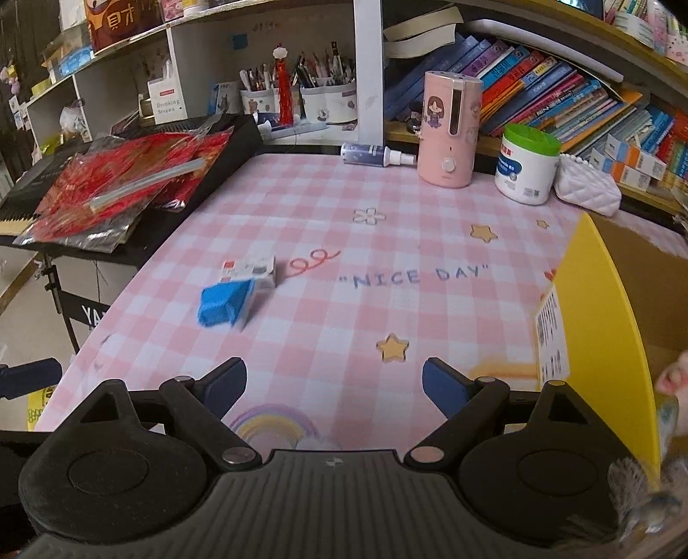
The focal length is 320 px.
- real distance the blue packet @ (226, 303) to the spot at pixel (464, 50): 54.3 centimeters
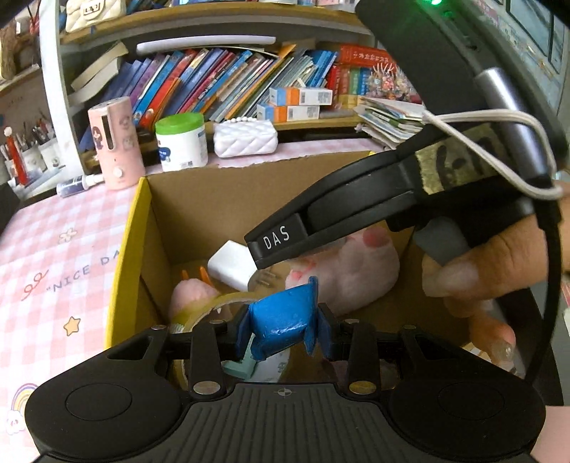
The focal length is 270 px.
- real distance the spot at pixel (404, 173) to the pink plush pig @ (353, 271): 13.8 centimeters
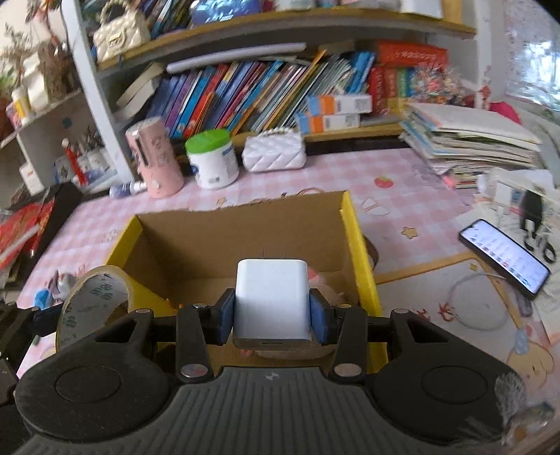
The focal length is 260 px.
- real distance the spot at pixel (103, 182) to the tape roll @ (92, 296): 68.6 centimeters
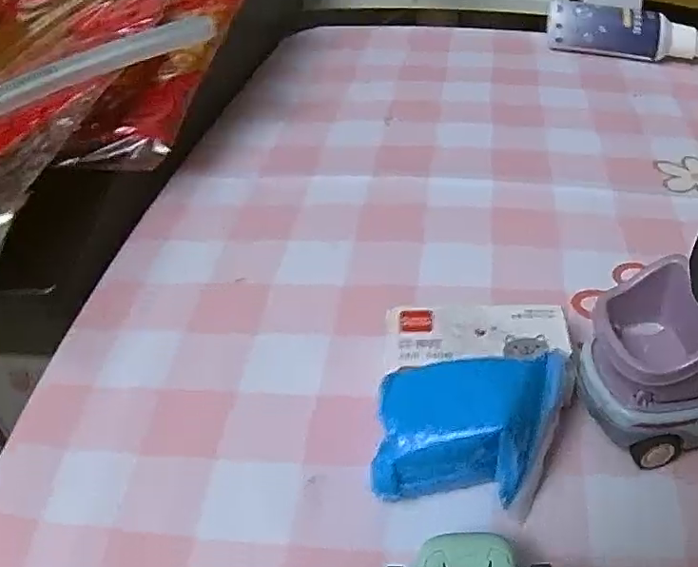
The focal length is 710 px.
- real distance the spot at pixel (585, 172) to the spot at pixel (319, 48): 21.4 centimeters
